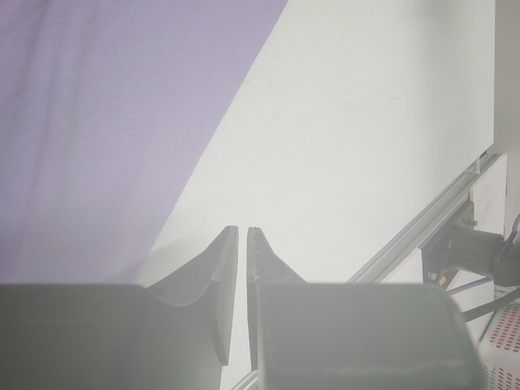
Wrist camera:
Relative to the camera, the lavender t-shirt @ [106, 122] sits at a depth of 0.16 meters.
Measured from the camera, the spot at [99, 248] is 0.17 meters away.
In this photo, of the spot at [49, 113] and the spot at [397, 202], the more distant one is the spot at [397, 202].
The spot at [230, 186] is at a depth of 0.22 meters.
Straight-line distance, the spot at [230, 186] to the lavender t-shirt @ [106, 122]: 0.09 meters.
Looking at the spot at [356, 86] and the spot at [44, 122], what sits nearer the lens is the spot at [44, 122].
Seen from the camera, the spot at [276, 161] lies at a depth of 0.24 meters.
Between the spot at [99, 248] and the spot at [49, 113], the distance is 0.07 meters.
